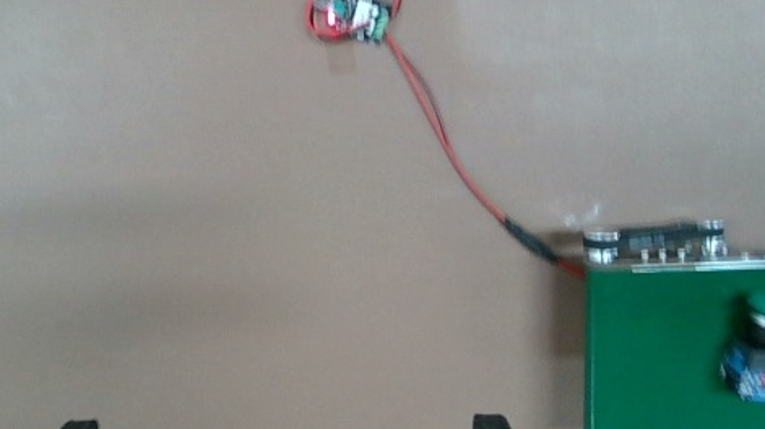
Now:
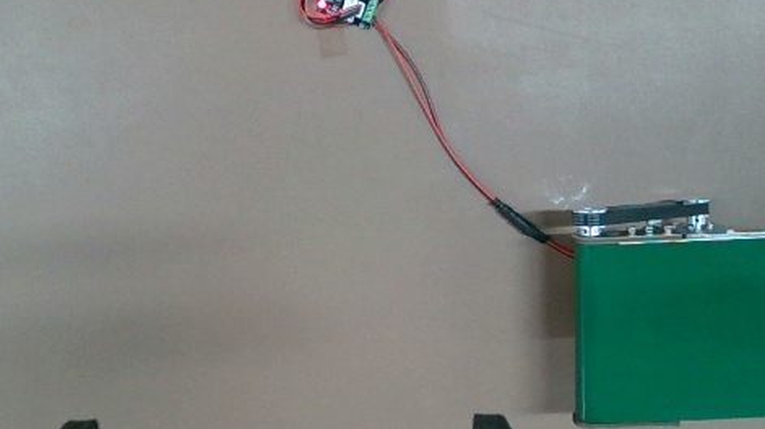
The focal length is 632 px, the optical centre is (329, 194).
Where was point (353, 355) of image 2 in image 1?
[360, 372]
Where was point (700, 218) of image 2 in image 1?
[715, 240]
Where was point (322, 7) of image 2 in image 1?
[331, 23]
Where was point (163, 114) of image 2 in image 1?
[169, 130]
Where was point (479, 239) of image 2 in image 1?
[489, 259]
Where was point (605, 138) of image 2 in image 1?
[618, 158]
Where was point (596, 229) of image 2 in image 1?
[608, 253]
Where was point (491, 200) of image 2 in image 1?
[501, 221]
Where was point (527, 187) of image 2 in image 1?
[538, 206]
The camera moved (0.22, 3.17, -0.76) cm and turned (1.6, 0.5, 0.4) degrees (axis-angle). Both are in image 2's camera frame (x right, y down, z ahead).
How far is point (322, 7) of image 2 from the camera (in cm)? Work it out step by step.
Same point in image 1: (331, 23)
Lens distortion: small
Without the rotation = (331, 23) rotated by (-1.6, -0.5, -0.4) degrees = (324, 42)
Disparity in y = 42 - 7 = 35 px
Pixels from centre = 42 - 194 = -152 px
Depth = (focal length * move down - pixels from centre * move ahead) / disparity = (632 * 3.17 - (-152) * (-0.76)) / 35 = (2003.44 - 115.52) / 35 = 1887.92 / 35 = 53.9 cm
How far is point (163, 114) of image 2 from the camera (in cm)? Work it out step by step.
Same point in image 1: (169, 130)
Lens distortion: small
Without the rotation = (169, 130) rotated by (-1.6, -0.5, -0.4) degrees = (163, 149)
Disparity in y = 149 - 114 = 35 px
Pixels from centre = 149 - 194 = -45 px
Depth = (focal length * move down - pixels from centre * move ahead) / disparity = (632 * 3.17 - (-45) * (-0.76)) / 35 = (2003.44 - 34.2) / 35 = 1969.24 / 35 = 56.3 cm
